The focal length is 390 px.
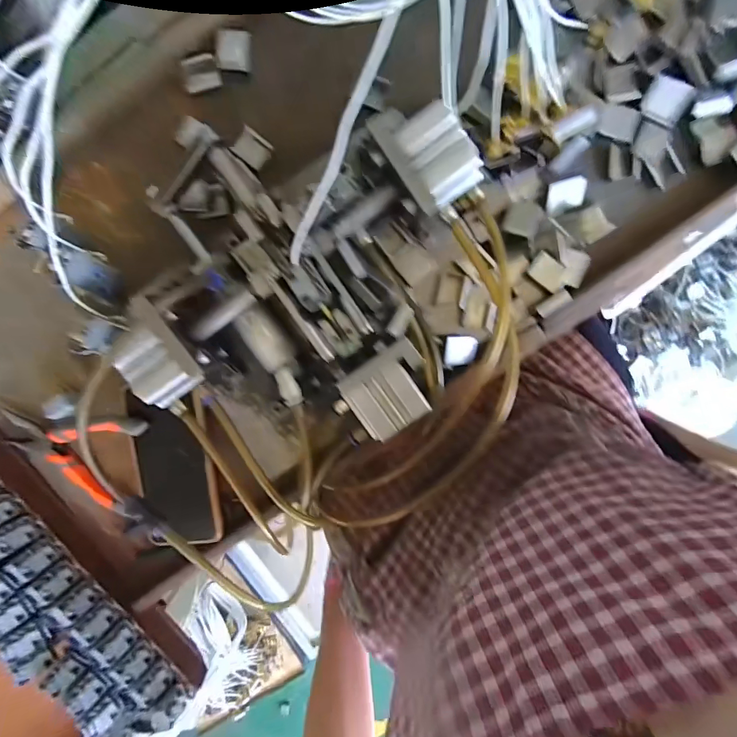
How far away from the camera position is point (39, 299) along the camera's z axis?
1.326ft

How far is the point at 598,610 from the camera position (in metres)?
0.19

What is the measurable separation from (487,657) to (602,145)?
1.345 ft

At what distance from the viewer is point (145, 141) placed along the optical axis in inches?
14.41

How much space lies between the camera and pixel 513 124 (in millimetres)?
345

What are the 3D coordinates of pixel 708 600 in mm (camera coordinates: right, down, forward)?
(149, 102, 173)

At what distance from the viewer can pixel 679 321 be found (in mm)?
828

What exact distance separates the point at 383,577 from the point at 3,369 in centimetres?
42.9

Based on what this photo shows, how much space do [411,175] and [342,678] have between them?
0.47m

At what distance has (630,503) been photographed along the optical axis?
232 mm

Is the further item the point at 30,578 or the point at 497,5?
the point at 30,578

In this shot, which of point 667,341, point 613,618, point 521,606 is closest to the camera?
point 613,618

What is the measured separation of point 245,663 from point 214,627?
0.694 feet

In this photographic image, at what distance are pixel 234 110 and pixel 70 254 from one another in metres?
0.19

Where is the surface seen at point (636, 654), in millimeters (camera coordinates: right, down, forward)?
(114, 121, 168)

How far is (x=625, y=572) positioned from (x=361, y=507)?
0.913 feet

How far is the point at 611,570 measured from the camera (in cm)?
20.3

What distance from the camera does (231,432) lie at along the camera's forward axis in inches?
13.20

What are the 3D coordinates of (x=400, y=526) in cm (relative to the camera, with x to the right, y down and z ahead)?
(3.1, 15.4, 38.6)

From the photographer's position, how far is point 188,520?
518 millimetres

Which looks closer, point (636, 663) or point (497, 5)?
point (636, 663)

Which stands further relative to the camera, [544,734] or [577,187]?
[577,187]

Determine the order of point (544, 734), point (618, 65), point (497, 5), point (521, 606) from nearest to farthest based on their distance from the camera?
point (544, 734)
point (521, 606)
point (497, 5)
point (618, 65)
